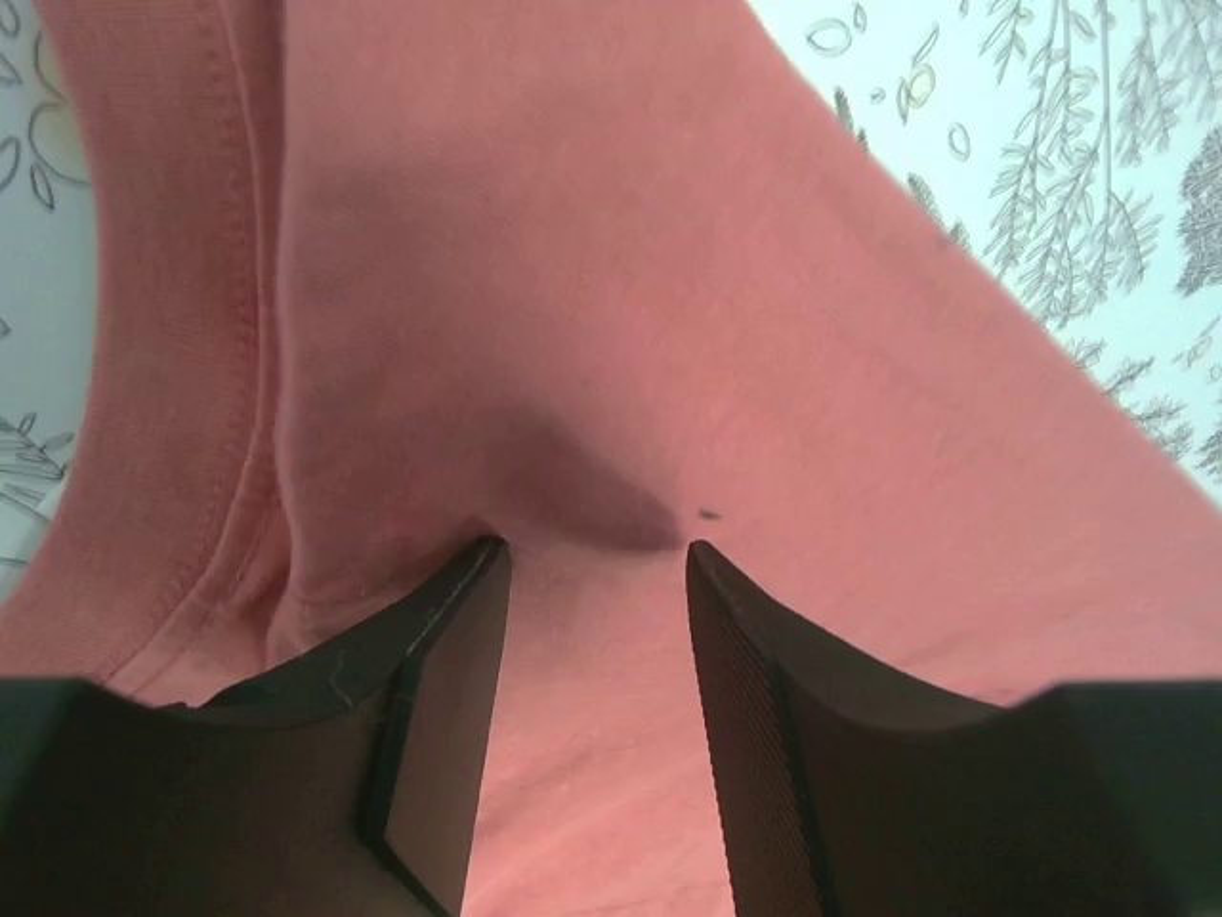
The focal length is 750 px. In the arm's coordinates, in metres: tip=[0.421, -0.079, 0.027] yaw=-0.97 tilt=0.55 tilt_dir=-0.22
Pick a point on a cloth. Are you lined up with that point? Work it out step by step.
Cloth: at (548, 276)
Going straight down, the gripper lands at: (584, 548)
Error right in the image ≈ -0.005 m
Error up in the image ≈ 0.056 m
Image right, in the arm's axes = (cos(yaw), sin(yaw)) = (cos(-0.97), sin(-0.97)) = (0.565, -0.825)
Image up, in the arm's axes = (-sin(yaw), cos(yaw)) = (0.825, 0.565)
Move = error right × image right + error up × image up = -0.005 × (0.565, -0.825) + 0.056 × (0.825, 0.565) = (0.043, 0.036) m
Target = tip + move = (0.421, -0.079) + (0.043, 0.036) = (0.464, -0.043) m
Distance to move = √(0.043² + 0.036²) = 0.056 m
Lined up (within 0.02 m)? 0.056 ≥ 0.02, so no
